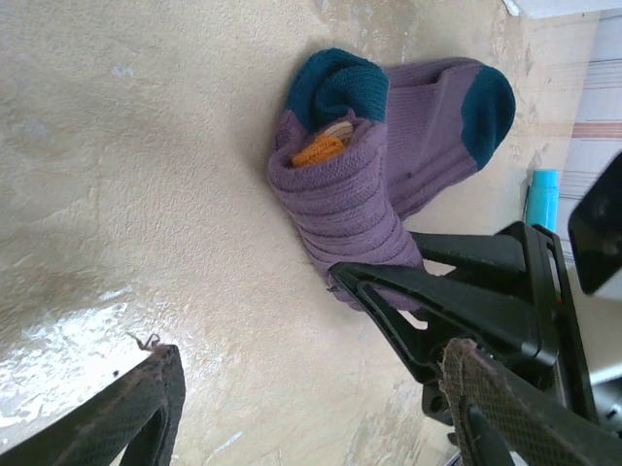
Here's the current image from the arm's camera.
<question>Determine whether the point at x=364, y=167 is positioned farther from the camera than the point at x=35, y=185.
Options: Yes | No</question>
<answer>Yes</answer>
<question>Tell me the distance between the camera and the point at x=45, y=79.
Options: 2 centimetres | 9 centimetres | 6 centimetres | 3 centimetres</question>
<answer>9 centimetres</answer>
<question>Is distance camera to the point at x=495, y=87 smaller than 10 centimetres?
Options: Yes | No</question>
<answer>No</answer>
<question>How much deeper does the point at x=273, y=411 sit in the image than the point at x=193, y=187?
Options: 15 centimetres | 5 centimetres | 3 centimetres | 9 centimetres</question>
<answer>5 centimetres</answer>
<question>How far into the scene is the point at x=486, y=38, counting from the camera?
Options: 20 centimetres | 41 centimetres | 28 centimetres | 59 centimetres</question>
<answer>28 centimetres</answer>
